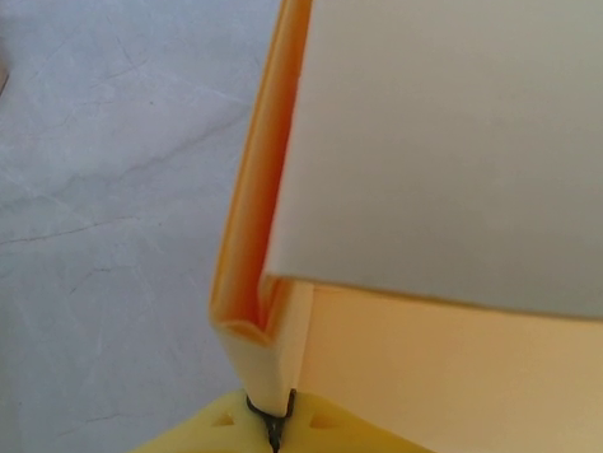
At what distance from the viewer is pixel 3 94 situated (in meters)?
0.166

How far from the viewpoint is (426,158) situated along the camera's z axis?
0.170ft

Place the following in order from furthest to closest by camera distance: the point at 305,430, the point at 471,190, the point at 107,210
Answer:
the point at 107,210 → the point at 305,430 → the point at 471,190

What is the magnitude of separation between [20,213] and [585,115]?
0.499 feet

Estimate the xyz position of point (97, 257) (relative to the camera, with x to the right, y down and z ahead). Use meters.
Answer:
(-0.061, 0.009, 0.145)

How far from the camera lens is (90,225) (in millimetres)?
149

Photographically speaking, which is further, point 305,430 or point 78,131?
point 78,131

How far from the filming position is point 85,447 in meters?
0.126

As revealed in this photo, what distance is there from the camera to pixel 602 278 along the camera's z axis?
0.155 feet

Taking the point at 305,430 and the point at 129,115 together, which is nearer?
the point at 305,430

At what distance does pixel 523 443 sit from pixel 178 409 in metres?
0.088

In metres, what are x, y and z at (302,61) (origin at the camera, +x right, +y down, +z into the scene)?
(0.000, -0.020, 0.061)

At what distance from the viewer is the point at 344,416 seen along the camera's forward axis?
3.15 inches

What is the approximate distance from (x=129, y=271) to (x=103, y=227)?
0.017m

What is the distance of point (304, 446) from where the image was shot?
0.070m

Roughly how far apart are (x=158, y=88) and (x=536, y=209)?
0.146m

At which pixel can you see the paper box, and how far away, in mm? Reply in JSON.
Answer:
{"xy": [484, 121], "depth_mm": 53}

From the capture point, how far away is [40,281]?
0.142 meters
